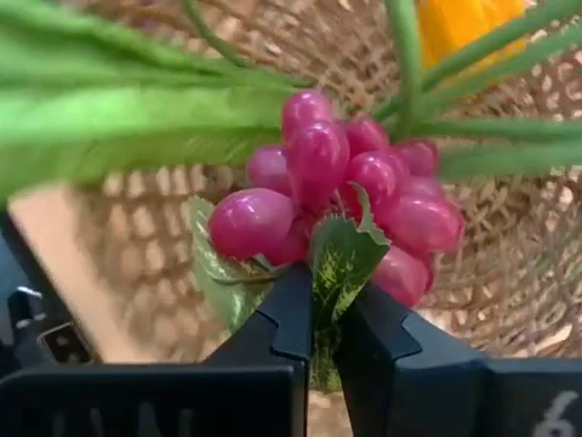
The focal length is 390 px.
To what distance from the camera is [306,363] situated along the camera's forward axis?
63mm

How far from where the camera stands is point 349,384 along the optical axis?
0.083 meters

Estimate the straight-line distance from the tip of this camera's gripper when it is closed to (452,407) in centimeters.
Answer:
6.8

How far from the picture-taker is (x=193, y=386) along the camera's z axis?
0.035 m

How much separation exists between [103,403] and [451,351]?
0.049 meters

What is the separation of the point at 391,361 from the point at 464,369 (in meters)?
0.021

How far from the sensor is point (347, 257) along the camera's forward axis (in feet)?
0.304

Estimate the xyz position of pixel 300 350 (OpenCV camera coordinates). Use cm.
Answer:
(0.1, 2.1, 6.2)

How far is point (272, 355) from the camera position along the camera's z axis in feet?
0.198

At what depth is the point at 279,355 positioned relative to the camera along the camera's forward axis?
6.0 cm

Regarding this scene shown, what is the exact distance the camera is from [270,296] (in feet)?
0.270

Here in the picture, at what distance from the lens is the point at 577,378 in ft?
0.116

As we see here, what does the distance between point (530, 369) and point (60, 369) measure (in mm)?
43

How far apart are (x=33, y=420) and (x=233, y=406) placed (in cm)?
1.8

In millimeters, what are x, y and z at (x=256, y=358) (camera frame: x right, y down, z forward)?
(-5, 21, 59)

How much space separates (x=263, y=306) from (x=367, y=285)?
2.5 cm

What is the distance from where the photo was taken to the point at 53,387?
35 mm

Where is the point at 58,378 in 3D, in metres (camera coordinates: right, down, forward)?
(-0.021, 0.014, 0.035)
